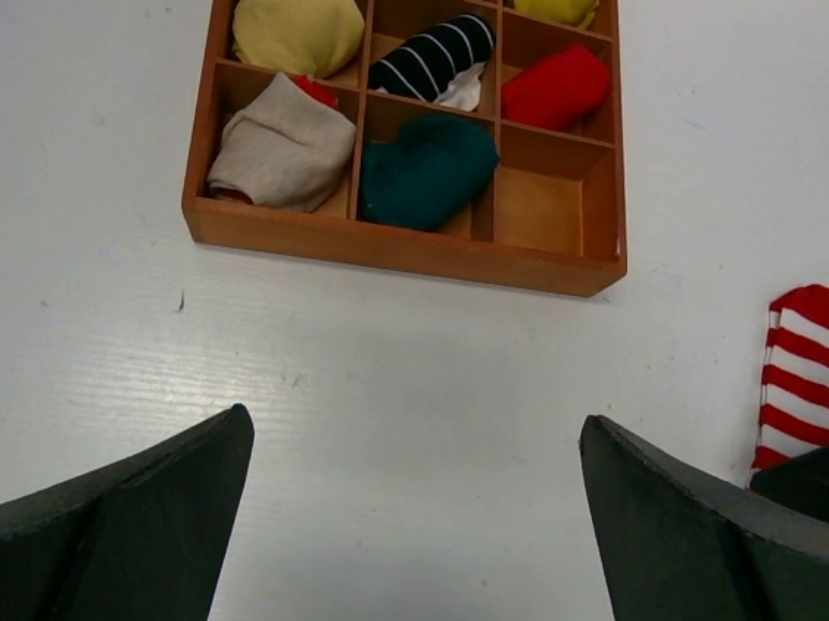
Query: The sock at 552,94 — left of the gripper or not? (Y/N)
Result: N.
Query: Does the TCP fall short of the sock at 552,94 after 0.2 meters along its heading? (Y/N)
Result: Y.
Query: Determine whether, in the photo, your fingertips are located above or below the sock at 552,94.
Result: Below.
